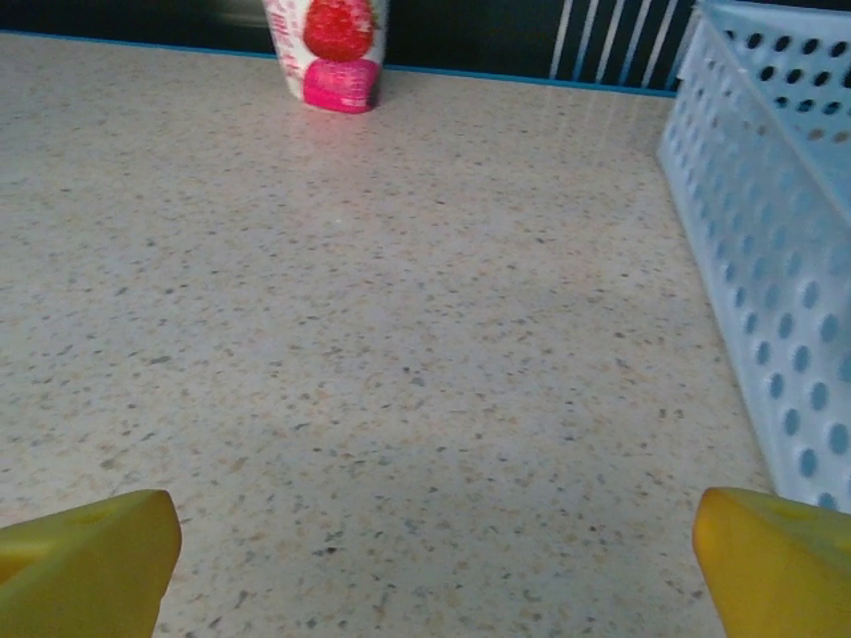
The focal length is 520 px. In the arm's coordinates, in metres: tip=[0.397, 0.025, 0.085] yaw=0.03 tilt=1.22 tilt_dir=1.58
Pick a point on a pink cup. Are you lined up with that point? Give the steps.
Pink cup: pixel (334, 45)
Where the gripper would land if lowered vertically: (417, 625)
Offset right in the image ≈ -0.055 m
Offset up in the image ≈ 0.287 m
Image right, in the arm's axes = (cos(yaw), sin(yaw)) = (cos(0.03), sin(0.03)) = (1.000, 0.030)
Image up, in the arm's axes = (-sin(yaw), cos(yaw)) = (-0.030, 1.000)
Move = offset right × image right + offset up × image up = -0.055 × (1.000, 0.030) + 0.287 × (-0.030, 1.000) = (-0.064, 0.285) m
Goal = tip + move = (0.397, 0.025) + (-0.064, 0.285) = (0.333, 0.310) m
Distance to move = √((-0.064)² + 0.285²) = 0.292 m
Lined up (within 0.02 m)? 0.292 ≥ 0.02, so no
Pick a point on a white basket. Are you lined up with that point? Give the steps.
White basket: pixel (771, 266)
Where the gripper would land if lowered vertically: (417, 625)
Offset right in the image ≈ 0.126 m
Offset up in the image ≈ 0.107 m
Image right, in the arm's axes = (cos(yaw), sin(yaw)) = (cos(0.03), sin(0.03)) = (1.000, 0.030)
Image up, in the arm's axes = (-sin(yaw), cos(yaw)) = (-0.030, 1.000)
Move = offset right × image right + offset up × image up = 0.126 × (1.000, 0.030) + 0.107 × (-0.030, 1.000) = (0.123, 0.111) m
Goal = tip + move = (0.397, 0.025) + (0.123, 0.111) = (0.520, 0.136) m
Distance to move = √(0.123² + 0.111²) = 0.166 m
Lined up (within 0.02 m)? 0.166 ≥ 0.02, so no
